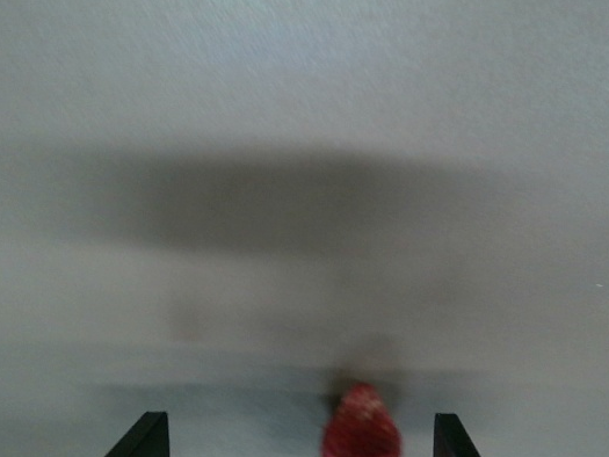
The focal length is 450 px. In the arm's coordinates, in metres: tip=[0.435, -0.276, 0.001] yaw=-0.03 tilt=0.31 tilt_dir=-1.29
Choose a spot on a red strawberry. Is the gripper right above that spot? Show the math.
Red strawberry: at (362, 440)
Spot straight below the gripper: (301, 411)
Error right in the image ~ 0.021 m
Error up in the image ~ 0.002 m
Image right, in the arm's axes = (cos(yaw), sin(yaw)) = (cos(-0.03), sin(-0.03)) = (1.000, -0.030)
Image up, in the arm's axes = (-sin(yaw), cos(yaw)) = (0.030, 1.000)
Move = error right * image right + error up * image up = 0.021 * (1.000, -0.030) + 0.002 * (0.030, 1.000) = (0.021, 0.001) m
Goal = tip + move = (0.435, -0.276) + (0.021, 0.001) = (0.456, -0.275) m
Length of the move = sqrt(0.021**2 + 0.001**2) = 0.021 m
Lined up (within 0.02 m)? 0.021 >= 0.02, so no
